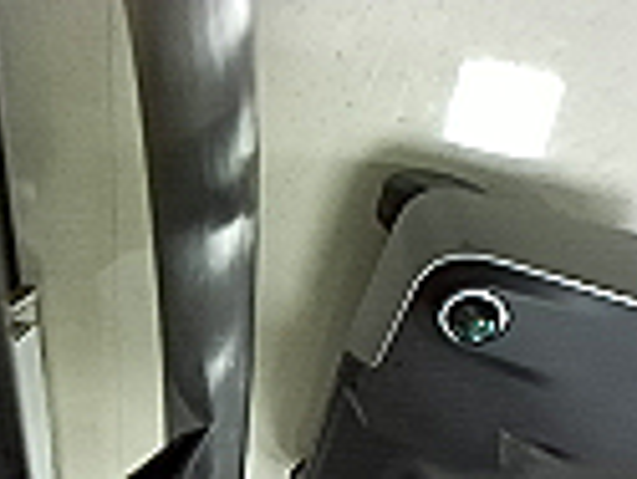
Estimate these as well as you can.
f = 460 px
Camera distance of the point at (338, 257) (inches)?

27.9

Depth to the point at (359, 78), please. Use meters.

0.611

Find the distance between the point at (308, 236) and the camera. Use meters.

0.702

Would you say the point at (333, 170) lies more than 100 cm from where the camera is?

no

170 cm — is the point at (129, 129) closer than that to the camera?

yes

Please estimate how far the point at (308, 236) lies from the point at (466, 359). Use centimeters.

33.1

